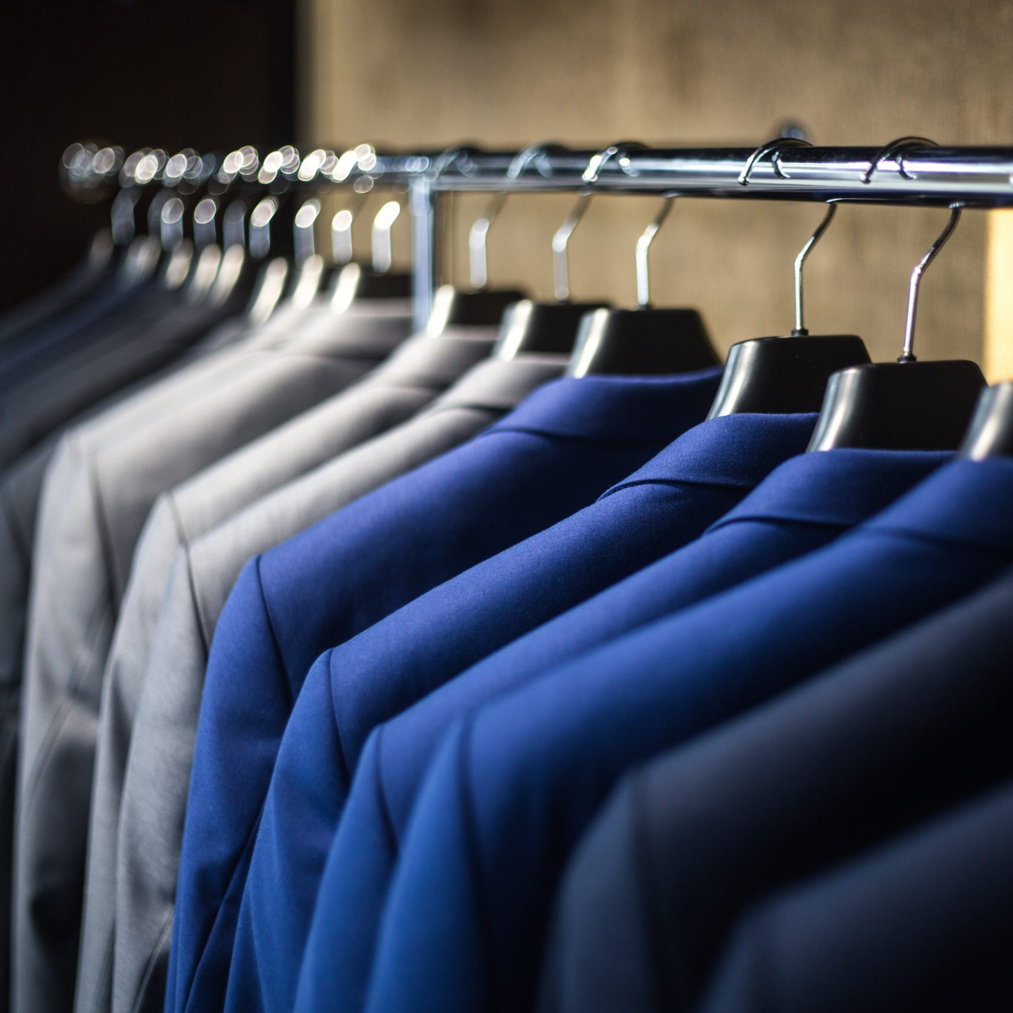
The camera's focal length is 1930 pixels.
How much distance separates the camera from the jacket collar at x=995, y=503 (m)? 0.874
is the black wooden hanger at x=791, y=353 further away than 0.56 m from cam
(Y/N) Y
Quick one: depth of the spot at x=524, y=467 (m)? 1.192
From the camera, how far is the spot at x=975, y=171 (m)? 0.959
From the camera, how far is the spot at x=622, y=685 (m)? 0.857
What depth would a depth sensor at the camera report for the spot at x=810, y=650 (m)? 0.864
